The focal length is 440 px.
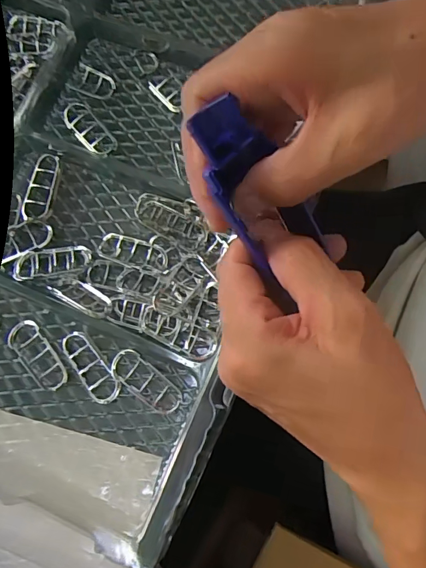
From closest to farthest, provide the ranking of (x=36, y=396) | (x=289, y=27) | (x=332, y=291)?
(x=289, y=27)
(x=332, y=291)
(x=36, y=396)

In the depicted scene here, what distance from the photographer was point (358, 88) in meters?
0.172

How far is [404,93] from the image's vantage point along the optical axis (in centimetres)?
17.0

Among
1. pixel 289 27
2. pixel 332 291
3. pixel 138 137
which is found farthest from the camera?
pixel 138 137

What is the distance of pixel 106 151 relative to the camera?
0.326 m

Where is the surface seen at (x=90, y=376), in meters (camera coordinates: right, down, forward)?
(-0.082, 0.063, 0.296)

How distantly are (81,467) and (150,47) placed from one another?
1.006ft

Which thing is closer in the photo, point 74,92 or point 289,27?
point 289,27

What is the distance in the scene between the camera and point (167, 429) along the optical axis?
28.5 cm

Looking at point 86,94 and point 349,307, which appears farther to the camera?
point 86,94

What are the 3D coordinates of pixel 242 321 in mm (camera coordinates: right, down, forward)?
(13, 17, 195)

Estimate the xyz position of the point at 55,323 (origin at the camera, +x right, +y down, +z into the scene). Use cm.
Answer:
(-10.9, 2.7, 30.5)

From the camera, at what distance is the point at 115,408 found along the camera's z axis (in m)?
0.293

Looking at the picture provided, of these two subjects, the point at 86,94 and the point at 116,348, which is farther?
the point at 86,94

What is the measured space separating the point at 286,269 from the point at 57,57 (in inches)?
10.91

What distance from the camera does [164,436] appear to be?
285 millimetres

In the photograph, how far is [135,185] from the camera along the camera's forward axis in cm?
32.0

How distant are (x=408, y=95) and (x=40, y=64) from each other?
292 millimetres

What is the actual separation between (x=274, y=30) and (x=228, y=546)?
68.8cm

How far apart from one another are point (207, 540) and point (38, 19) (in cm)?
67.9

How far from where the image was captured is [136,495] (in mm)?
277

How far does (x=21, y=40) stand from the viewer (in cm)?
34.9
